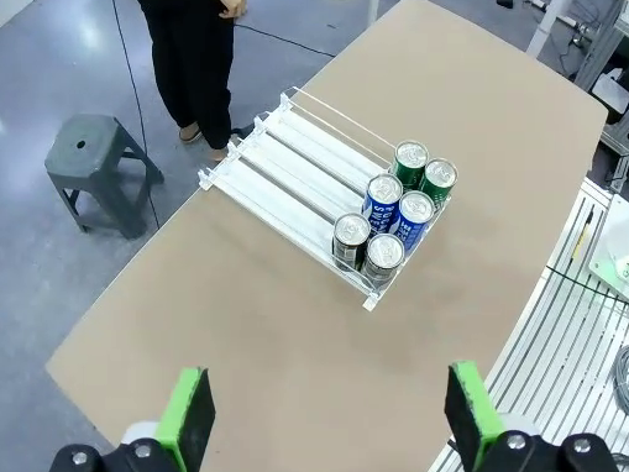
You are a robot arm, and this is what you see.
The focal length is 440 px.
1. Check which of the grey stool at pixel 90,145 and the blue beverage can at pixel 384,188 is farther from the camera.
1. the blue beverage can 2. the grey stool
2
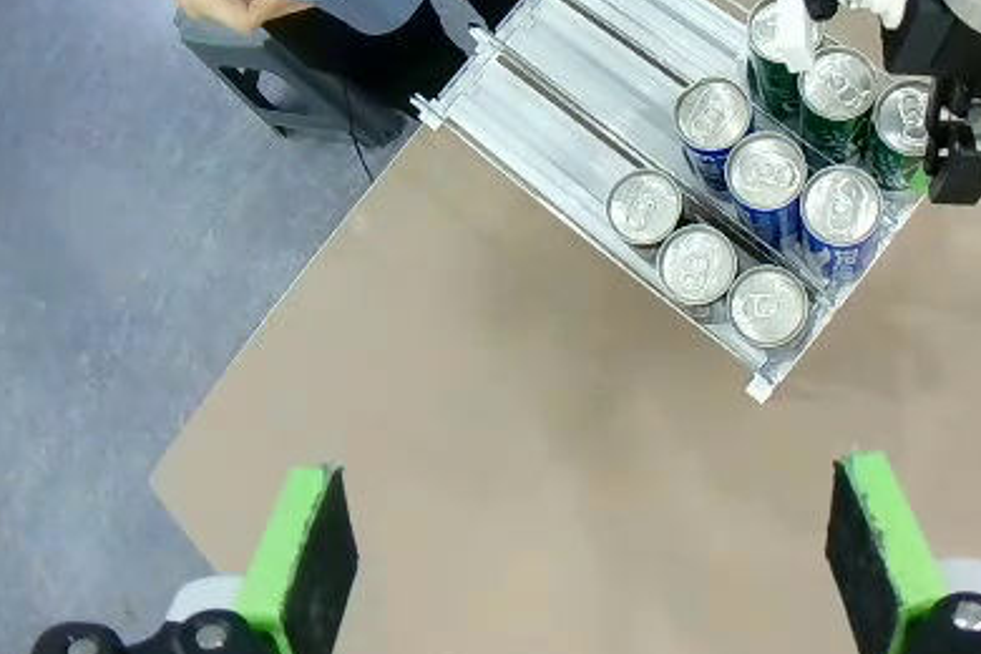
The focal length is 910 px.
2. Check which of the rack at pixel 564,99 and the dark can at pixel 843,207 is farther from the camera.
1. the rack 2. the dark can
1
